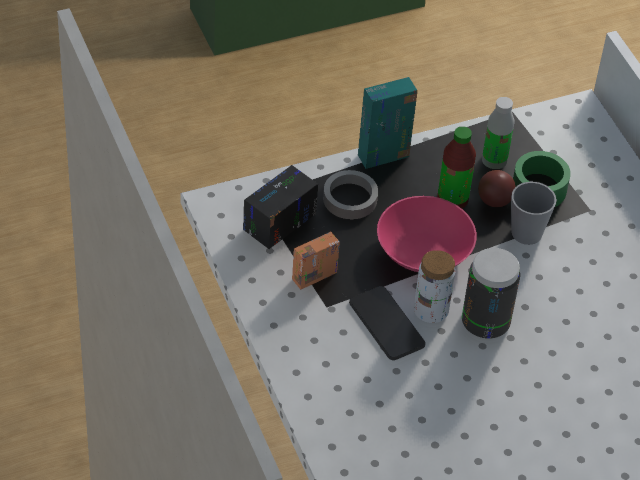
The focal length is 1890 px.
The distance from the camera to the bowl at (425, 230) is 335 cm.
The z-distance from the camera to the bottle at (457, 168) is 331 cm.
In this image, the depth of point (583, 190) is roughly 344 cm.
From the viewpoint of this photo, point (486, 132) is 342 cm away.
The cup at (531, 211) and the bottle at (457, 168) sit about 16 cm from each other.
